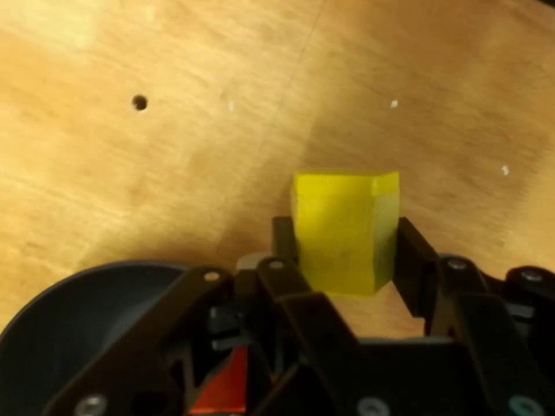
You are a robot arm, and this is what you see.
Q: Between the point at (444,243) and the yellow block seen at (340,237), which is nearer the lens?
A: The yellow block seen at (340,237)
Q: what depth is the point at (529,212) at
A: 27.6 centimeters
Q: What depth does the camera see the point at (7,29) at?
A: 25.1 centimeters
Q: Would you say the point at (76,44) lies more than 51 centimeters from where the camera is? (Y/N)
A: N
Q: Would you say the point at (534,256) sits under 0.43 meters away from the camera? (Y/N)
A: Y
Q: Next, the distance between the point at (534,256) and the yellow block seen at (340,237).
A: 19.6 centimeters
